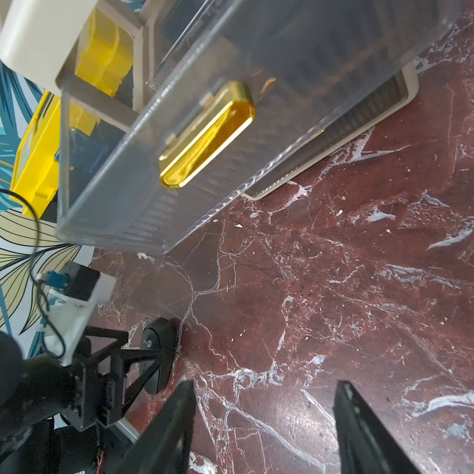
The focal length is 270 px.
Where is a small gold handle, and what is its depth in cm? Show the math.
Pixel: (226, 115)
Opposite edges: (162, 185), (249, 91)
Size in the image = sqrt((249 - 162)^2 + (185 - 91)^2) = 128 px
Physical size: about 4.8 cm
Distance = focal length * physical size / size in the image = 270 * 4.8 / 128 = 10.1 cm
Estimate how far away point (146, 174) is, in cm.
11.9
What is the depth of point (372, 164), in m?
0.275
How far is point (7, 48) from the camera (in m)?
0.162
